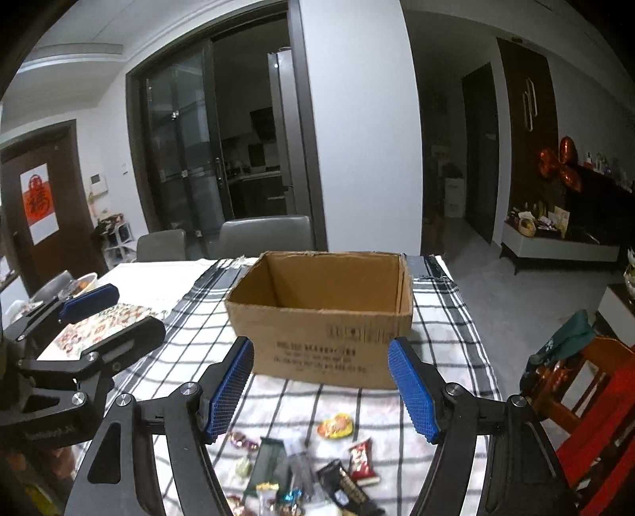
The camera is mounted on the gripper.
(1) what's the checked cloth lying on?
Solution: the table
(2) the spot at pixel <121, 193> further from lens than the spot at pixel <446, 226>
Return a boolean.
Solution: False
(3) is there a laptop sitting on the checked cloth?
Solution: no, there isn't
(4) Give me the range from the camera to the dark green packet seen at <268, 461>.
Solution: Approx. 23.0cm
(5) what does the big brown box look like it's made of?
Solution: it looks like it's made of cardboard.
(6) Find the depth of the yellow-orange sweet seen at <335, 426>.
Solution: Approx. 26.6cm
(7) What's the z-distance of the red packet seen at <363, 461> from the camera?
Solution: Approx. 21.6cm
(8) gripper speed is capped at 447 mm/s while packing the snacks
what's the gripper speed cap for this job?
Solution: 447 mm/s
